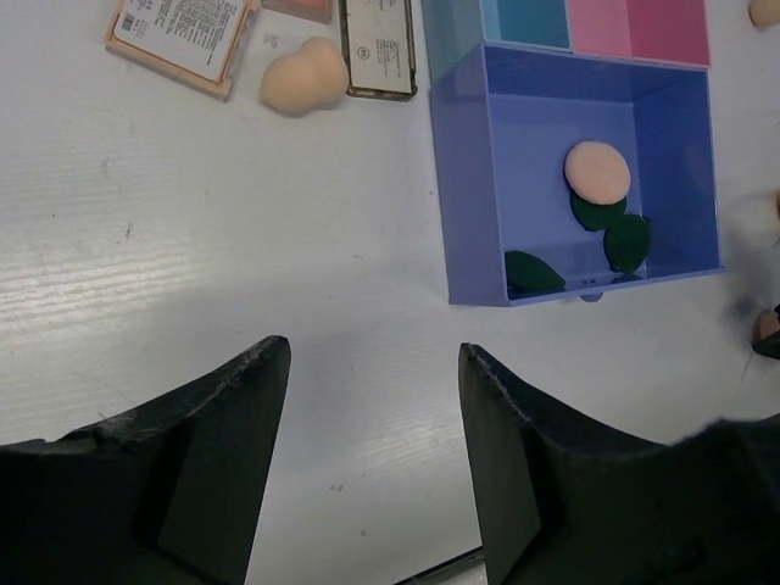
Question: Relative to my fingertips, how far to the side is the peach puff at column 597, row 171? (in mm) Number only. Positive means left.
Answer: -179

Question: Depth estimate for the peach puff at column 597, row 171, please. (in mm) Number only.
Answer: 401

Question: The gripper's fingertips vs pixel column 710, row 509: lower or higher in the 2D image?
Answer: higher

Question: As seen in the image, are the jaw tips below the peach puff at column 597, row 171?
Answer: yes

